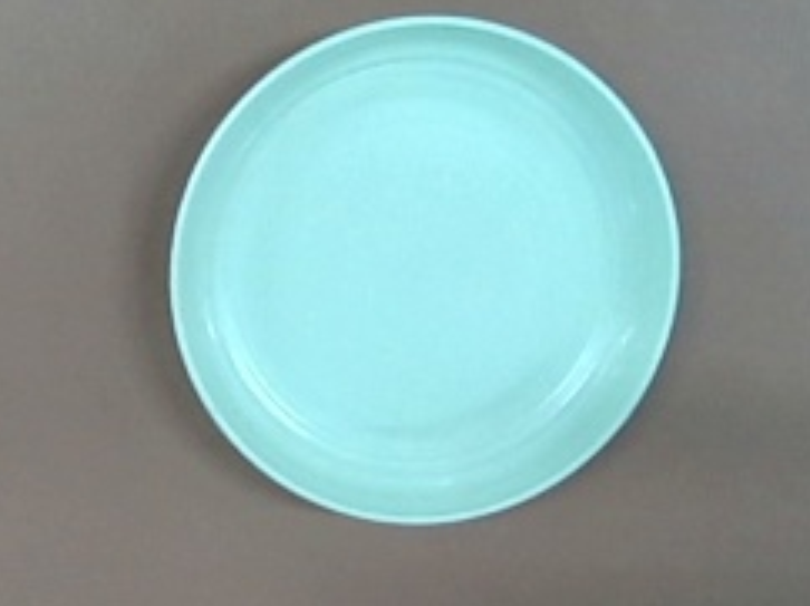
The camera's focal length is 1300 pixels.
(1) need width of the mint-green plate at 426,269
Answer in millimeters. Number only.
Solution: 198
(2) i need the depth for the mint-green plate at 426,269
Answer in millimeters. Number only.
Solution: 525
